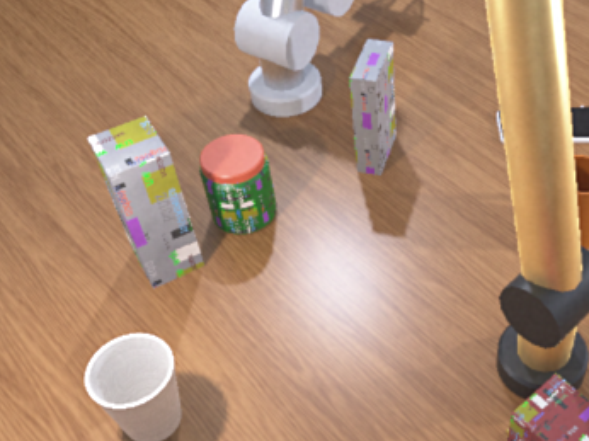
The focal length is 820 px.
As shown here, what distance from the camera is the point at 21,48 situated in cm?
147.4

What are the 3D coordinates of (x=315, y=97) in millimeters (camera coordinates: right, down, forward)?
(34, -190, 1272)

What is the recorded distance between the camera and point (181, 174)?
3.967 ft

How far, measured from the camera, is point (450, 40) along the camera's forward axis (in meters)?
1.368

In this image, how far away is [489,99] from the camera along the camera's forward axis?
125.0 centimetres

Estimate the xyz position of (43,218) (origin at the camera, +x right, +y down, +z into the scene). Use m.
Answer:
(-0.343, -0.002, 1.178)

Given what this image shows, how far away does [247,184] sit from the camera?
1.047 meters

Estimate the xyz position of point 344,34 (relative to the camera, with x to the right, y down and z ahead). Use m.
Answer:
(0.087, -0.319, 1.408)

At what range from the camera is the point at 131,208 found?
966mm

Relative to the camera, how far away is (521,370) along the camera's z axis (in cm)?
87.5

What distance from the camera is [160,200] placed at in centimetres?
97.8

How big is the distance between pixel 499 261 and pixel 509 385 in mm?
193

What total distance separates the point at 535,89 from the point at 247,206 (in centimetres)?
50.2

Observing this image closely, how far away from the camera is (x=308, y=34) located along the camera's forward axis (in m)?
1.210
